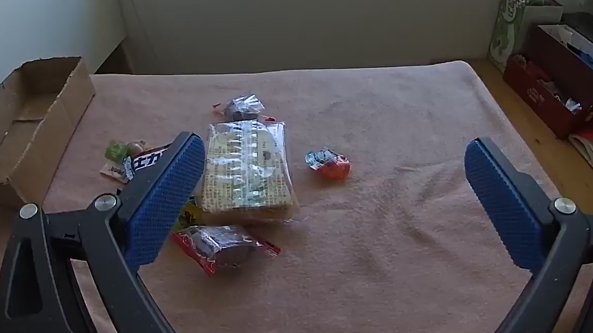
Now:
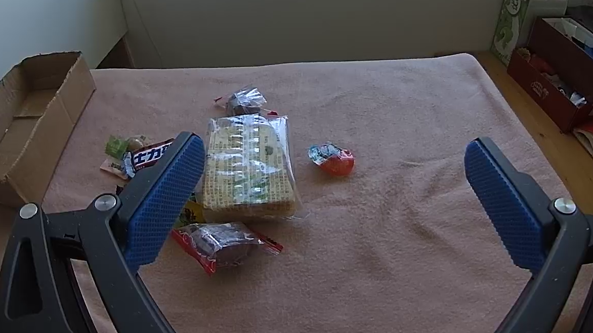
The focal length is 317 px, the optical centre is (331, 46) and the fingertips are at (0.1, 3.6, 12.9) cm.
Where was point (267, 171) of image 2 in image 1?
[265, 176]
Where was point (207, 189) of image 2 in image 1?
[206, 193]
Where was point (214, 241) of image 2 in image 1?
[213, 243]
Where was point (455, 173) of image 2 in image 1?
[450, 178]
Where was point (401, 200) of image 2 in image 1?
[396, 204]
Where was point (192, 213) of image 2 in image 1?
[192, 216]
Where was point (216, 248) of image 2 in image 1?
[215, 249]
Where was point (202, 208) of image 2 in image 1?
[201, 211]
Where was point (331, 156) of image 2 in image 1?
[327, 161]
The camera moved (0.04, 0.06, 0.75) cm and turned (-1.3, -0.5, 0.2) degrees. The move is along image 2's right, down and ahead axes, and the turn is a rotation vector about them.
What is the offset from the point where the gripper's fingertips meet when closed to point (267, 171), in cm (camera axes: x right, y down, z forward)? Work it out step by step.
Match in image 1: (265, 176)
Lens distortion: small
Without the rotation = (265, 176) rotated by (1.3, 0.5, -0.2) degrees = (269, 168)
Parallax in y = 168 - 171 = -3 px, too small to triangulate
Depth: about 25.7 cm
Right of the camera: about -5.6 cm
Down from the camera: about 10.9 cm
Offset = (right, down, depth) - fingertips = (-5.6, 10.9, 25.7) - (0.1, 3.6, 12.9) = (-5.7, 7.3, 12.8) cm
Between the fingers? no
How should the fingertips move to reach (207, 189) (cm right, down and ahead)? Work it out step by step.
Match in image 1: (206, 193)
Lens distortion: too large to triangulate
Depth: about 23.8 cm
Right of the camera: about -10.7 cm
Down from the camera: about 12.3 cm
Offset = (right, down, depth) - fingertips = (-10.7, 12.3, 23.8) - (0.1, 3.6, 12.9) = (-10.8, 8.7, 10.9) cm
Between the fingers? no
